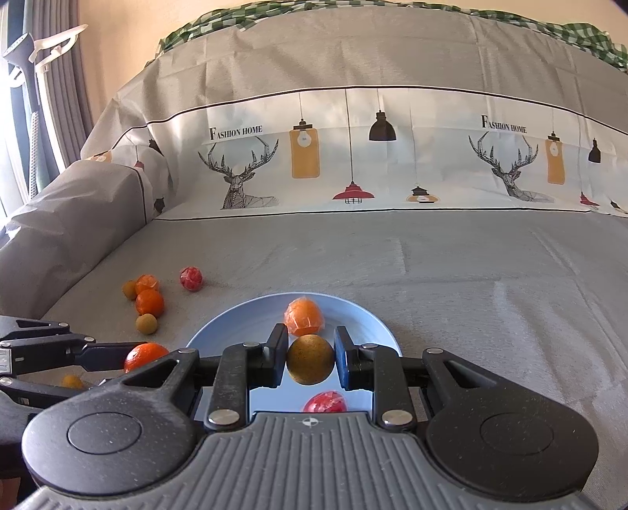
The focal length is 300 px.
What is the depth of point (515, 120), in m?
0.49
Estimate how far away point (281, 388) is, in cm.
24.0
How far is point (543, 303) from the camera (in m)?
0.27
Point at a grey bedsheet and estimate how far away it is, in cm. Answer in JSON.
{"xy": [522, 293], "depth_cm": 29.5}
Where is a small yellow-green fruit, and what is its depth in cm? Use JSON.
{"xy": [310, 355], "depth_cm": 12.2}
